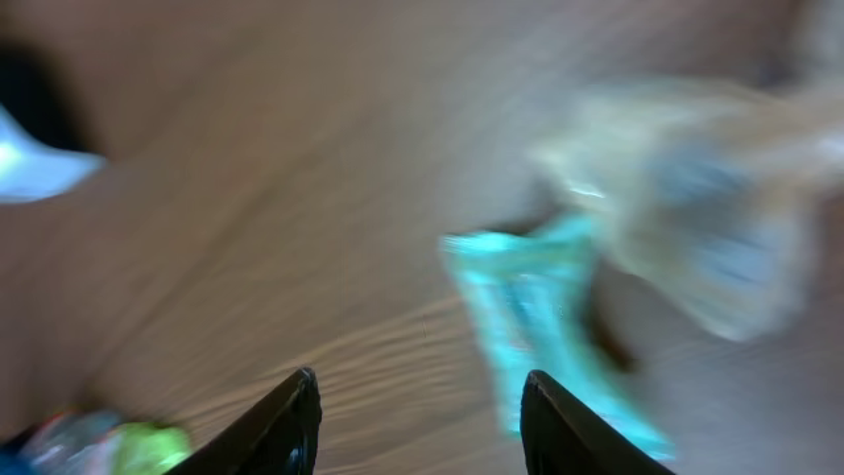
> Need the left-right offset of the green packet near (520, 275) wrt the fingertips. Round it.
0.06 m right
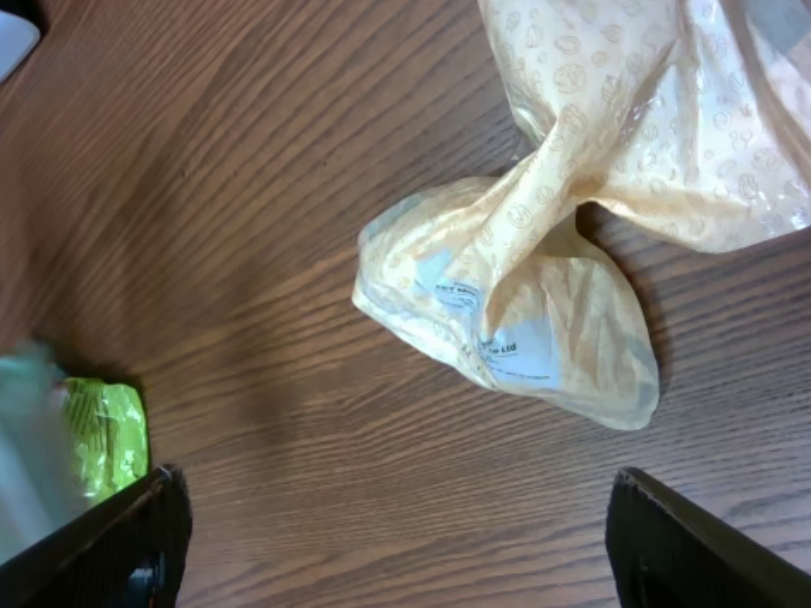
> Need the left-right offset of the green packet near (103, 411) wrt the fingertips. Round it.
0.22 m left
